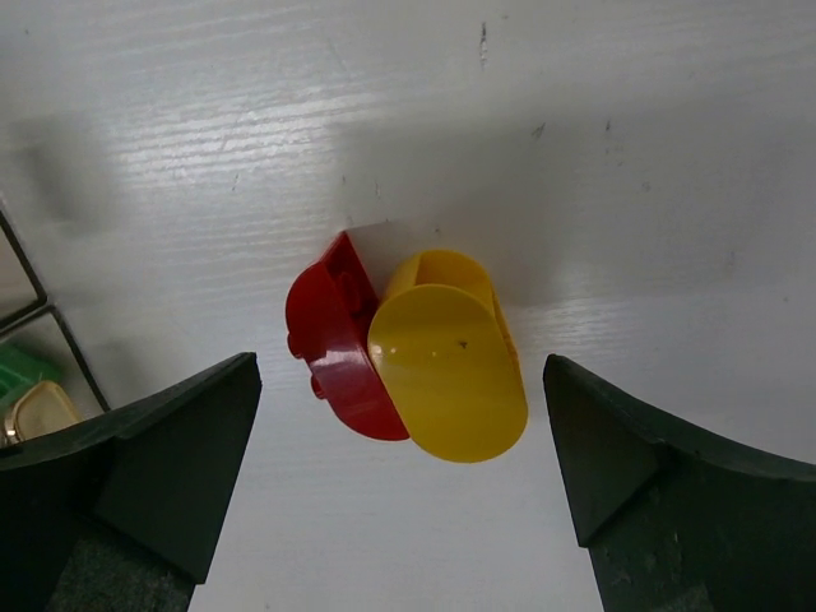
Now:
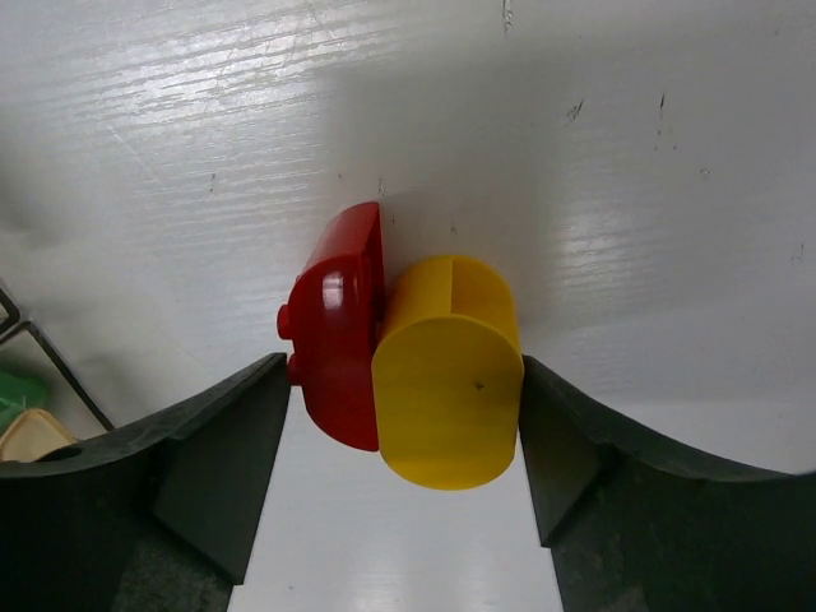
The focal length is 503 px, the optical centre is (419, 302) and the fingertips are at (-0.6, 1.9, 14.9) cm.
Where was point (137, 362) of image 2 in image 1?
[144, 348]
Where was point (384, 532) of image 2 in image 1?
[371, 539]
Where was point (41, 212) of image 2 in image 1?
[83, 202]
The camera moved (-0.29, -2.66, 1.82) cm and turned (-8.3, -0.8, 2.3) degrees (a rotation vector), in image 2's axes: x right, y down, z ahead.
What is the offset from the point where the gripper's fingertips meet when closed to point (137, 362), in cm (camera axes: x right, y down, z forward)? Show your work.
Match in image 1: (144, 348)
Lens distortion: small
Corrected for the turn = (144, 348) rotated by (8.3, 0.8, -2.3) degrees = (155, 286)
Disparity in y = 286 − 362 = -76 px
Pixels from centre = 286 − 302 = -16 px
Depth = (focal length × move down − pixels from centre × move ahead) ÷ disparity = (503 × (-2.66) − (-16) × 1.82) ÷ (-76) = (-1337.98 − (-29.12)) ÷ (-76) = -1308.86 ÷ (-76) = 17.2 cm
Right of the camera ≈ -9.8 cm
Down from the camera ≈ 2.1 cm
From the fingertips = (right, down, depth) − fingertips = (-9.8, 2.1, 17.2) − (-0.6, 1.9, 14.9) = (-9.2, 0.2, 2.3) cm
Is that point where the fingertips would close? no
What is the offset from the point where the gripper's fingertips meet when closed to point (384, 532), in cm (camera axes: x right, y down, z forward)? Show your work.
Match in image 1: (371, 539)
Lens distortion: small
Corrected for the turn = (371, 539) rotated by (8.3, 0.8, -2.3) degrees = (388, 456)
Disparity in y = 456 − 532 = -76 px
Pixels from centre = 456 − 302 = 154 px
Depth = (focal length × move down − pixels from centre × move ahead) ÷ disparity = (503 × (-2.66) − 154 × 1.82) ÷ (-76) = (-1337.98 − 280.28) ÷ (-76) = -1618.26 ÷ (-76) = 21.3 cm
Right of the camera = (x − centre x) × depth ÷ focal length = (384 − 419) × 21.3 ÷ 503 = -1.5 cm
Down from the camera = (y − centre y) × depth ÷ focal length = (532 − 302) × 21.3 ÷ 503 = 9.7 cm
From the fingertips = (right, down, depth) − fingertips = (-1.5, 9.7, 21.3) − (-0.6, 1.9, 14.9) = (-0.9, 7.8, 6.4) cm
Is that point where the fingertips would close? no
